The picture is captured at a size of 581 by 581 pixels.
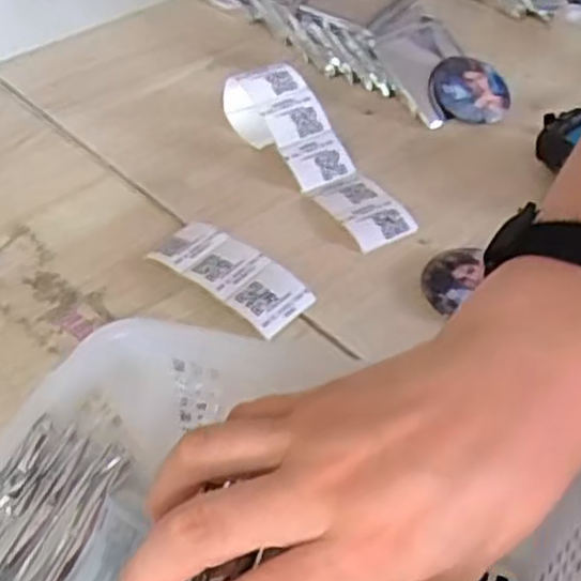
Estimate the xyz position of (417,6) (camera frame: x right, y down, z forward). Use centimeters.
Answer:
(11.7, -26.1, 75.5)

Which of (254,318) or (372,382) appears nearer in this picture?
(372,382)

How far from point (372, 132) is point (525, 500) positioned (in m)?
0.456

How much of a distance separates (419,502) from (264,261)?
0.304 meters

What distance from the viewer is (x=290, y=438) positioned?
0.931 ft

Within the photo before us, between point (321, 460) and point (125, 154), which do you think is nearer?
point (321, 460)

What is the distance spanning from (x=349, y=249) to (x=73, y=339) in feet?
0.667

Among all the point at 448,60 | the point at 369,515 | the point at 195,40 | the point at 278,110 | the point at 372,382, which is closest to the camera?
the point at 369,515

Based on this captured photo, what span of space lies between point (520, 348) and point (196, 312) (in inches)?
11.18

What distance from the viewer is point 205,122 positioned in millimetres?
692

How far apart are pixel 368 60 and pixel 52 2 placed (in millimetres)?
439

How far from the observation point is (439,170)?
655mm

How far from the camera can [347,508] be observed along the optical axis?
10.41 inches

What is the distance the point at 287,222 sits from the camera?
1.957 ft

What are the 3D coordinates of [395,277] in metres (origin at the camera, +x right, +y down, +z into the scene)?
(0.073, -0.009, 0.560)

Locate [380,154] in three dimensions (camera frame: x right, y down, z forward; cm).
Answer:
(7.3, -11.1, 66.1)

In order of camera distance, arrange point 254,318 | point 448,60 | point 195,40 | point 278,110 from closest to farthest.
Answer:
point 254,318
point 278,110
point 448,60
point 195,40

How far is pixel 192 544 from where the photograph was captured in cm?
25.6

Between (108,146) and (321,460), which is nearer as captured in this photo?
(321,460)

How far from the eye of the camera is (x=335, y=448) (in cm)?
27.6

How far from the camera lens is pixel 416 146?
2.234 feet

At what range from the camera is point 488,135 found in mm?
697

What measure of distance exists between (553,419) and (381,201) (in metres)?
0.349
